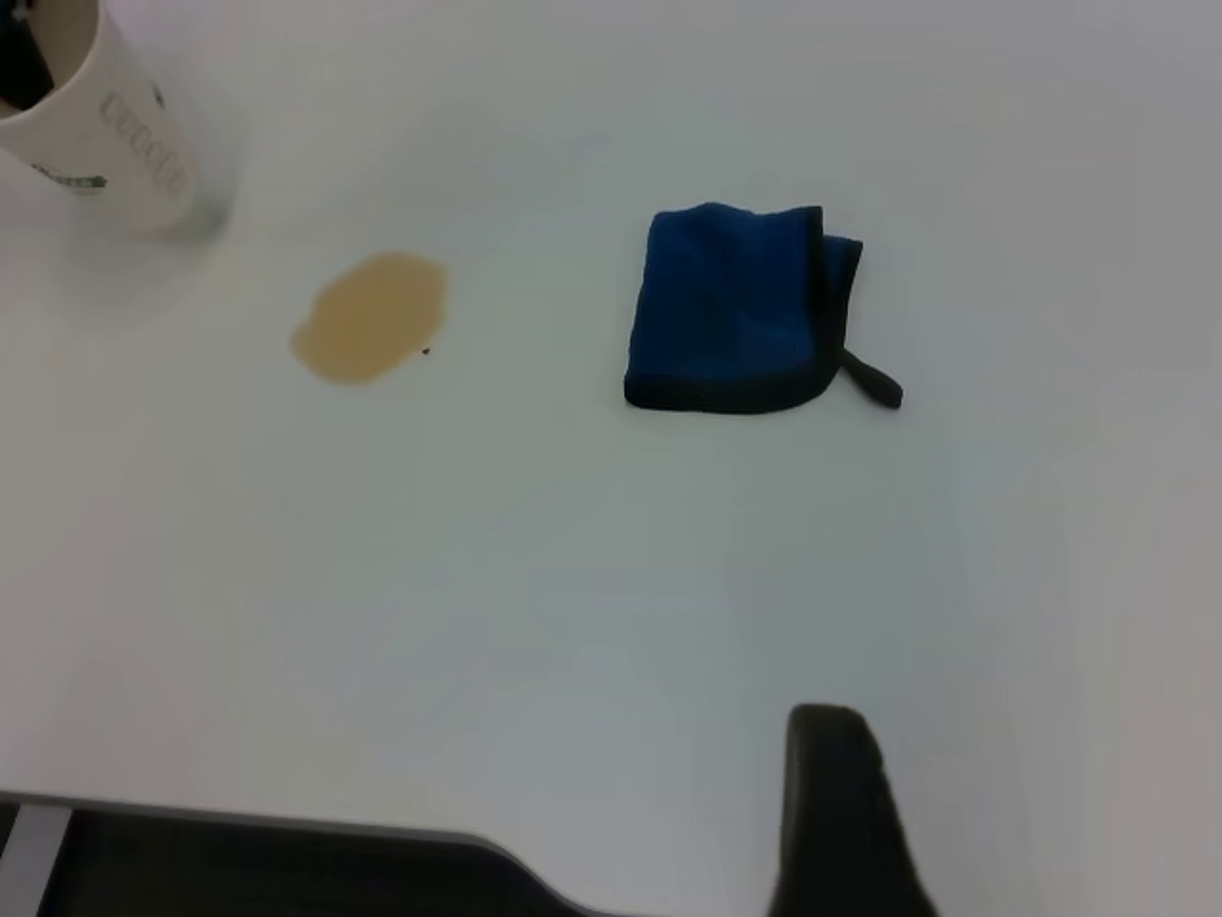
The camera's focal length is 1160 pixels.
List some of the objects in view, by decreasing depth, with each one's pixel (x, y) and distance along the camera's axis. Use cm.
- brown liquid spill: [388, 308], 62.4 cm
- blue cloth: [739, 310], 59.1 cm

